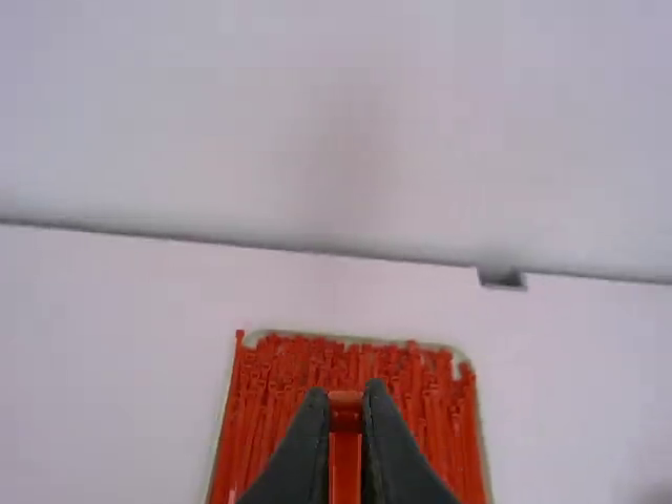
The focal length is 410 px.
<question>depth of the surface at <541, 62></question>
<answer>approximately 36.0cm</answer>
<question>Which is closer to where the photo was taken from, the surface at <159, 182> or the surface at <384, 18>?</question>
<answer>the surface at <384, 18></answer>
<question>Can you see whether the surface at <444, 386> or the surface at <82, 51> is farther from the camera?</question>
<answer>the surface at <444, 386></answer>
